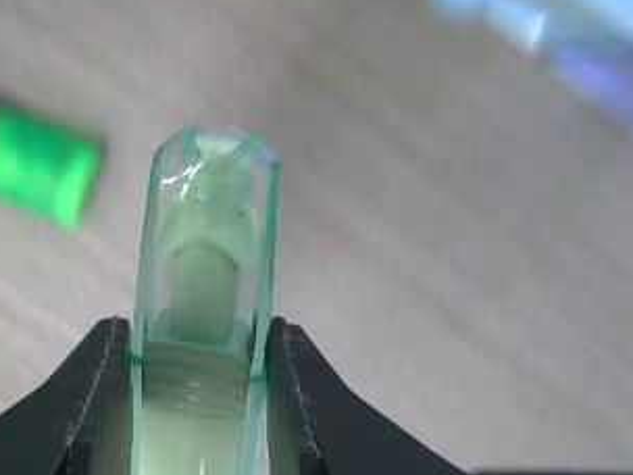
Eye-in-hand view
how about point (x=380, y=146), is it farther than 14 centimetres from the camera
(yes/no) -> yes
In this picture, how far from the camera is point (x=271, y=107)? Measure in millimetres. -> The depth is 250 millimetres.
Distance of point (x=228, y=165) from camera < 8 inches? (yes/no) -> yes
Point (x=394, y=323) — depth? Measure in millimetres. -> About 265 millimetres from the camera.
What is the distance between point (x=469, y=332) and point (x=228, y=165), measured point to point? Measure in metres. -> The distance is about 0.153 metres.
